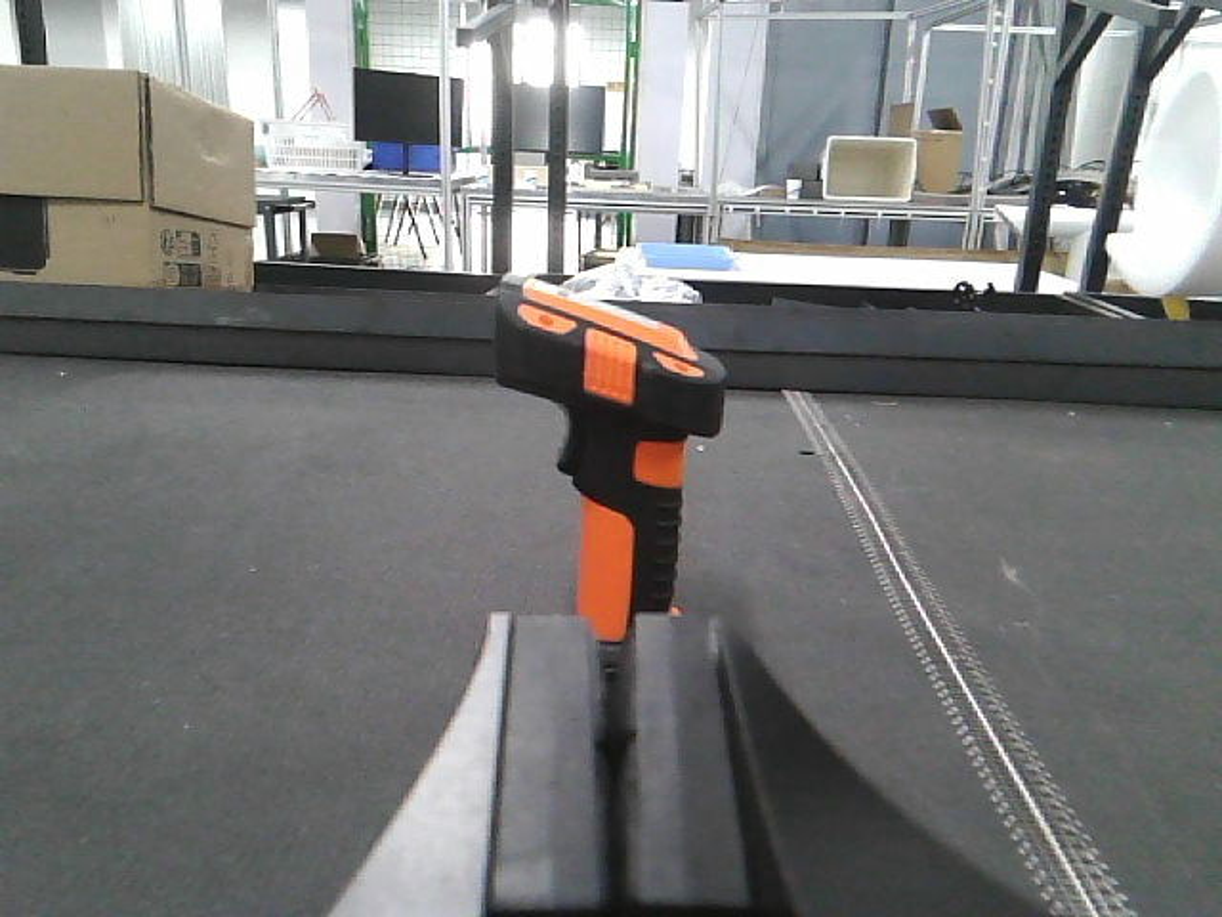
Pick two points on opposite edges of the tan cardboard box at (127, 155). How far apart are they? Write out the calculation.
True size ≈ 20.8 cm
Endpoints: (124, 283), (129, 71)
Apparent size = √((129 − 124)² + (283 − 71)²) = 212 px
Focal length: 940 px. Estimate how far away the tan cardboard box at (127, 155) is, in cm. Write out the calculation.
Depth = focal length × true size / apparent size = 940 × 20.8 / 212 = 92.2 cm
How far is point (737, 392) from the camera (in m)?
0.949
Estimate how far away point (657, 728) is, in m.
0.090
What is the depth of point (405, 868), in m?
0.077
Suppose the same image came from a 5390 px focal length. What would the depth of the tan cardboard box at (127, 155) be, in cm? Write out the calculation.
Depth = focal length × true size / apparent size = 5390 × 20.8 / 212 = 528.8 cm
